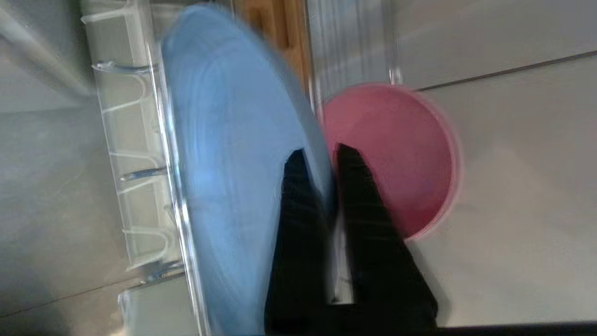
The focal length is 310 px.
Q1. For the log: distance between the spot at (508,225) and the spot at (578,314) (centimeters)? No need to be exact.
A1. ~8 cm

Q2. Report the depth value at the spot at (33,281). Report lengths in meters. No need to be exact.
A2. ~0.60 m

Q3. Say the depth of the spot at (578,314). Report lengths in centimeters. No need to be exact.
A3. ~25 cm

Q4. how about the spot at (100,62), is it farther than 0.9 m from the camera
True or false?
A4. False

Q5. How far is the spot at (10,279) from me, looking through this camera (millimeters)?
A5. ~588 mm

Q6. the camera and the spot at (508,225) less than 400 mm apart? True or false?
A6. True

